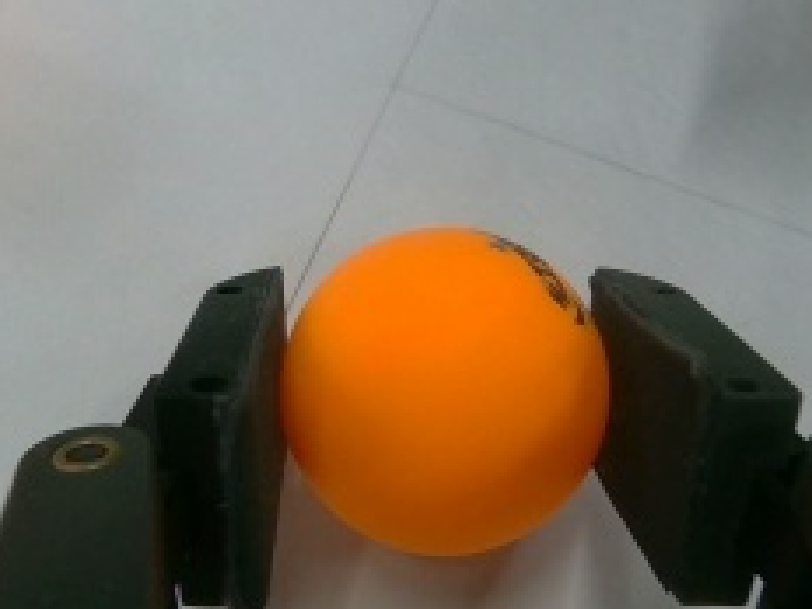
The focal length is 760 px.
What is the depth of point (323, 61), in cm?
14.6
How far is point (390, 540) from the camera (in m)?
0.08
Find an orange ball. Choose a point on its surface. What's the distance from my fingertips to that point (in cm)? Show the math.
Where the fingertips would meet: pixel (421, 366), depth ≈ 10.8 cm
Orange ball: pixel (446, 390), depth ≈ 7.1 cm
Ahead = object depth - fingertip depth = 7.1 - 10.8 = -3.7 cm
Right of the fingertips ≈ 0.1 cm
Down from the fingertips ≈ 0.4 cm
Total distance = √(ahead² + right² + down²) = √((-3.7)² + 0.1² + 0.4²) = 3.7 cm
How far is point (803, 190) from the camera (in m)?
0.15
